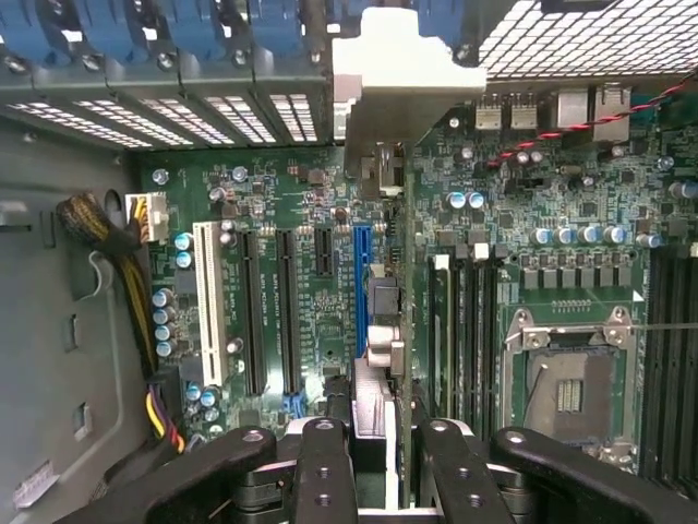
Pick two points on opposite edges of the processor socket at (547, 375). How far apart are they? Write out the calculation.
Real size ≈ 7.8 cm
Endpoints: (501, 375), (635, 375)
Size in the image = 635 - 501 = 134 px
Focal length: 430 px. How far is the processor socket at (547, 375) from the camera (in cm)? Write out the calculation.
Distance from the camera = focal length · real size / size in the image = 430 · 7.8 / 134 = 25.0 cm
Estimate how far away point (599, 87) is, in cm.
19.9
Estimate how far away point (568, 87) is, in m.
0.20
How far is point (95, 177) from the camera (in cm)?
19.6
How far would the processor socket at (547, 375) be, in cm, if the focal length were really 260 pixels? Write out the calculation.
Distance from the camera = focal length · real size / size in the image = 260 · 7.8 / 134 = 15.1 cm
